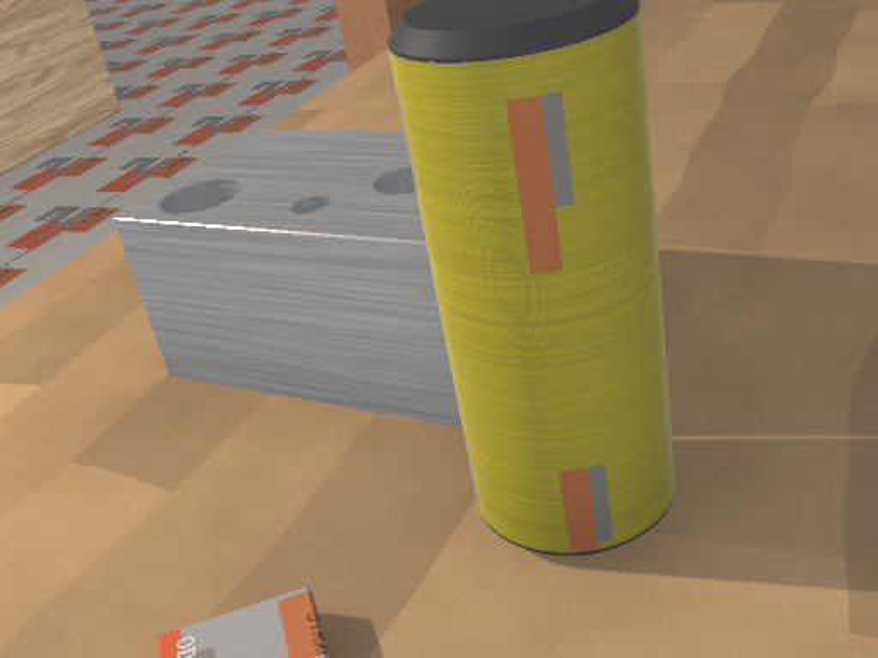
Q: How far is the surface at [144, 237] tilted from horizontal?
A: 90 deg.
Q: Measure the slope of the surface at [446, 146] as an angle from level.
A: 90 deg.
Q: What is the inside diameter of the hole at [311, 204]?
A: 1.3 cm.
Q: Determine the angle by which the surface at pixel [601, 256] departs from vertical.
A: 0 deg.
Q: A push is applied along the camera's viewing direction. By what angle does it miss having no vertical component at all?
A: 29 deg.
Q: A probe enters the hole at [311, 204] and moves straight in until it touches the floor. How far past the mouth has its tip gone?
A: 0.3 cm.
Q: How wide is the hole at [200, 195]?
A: 2.9 cm.
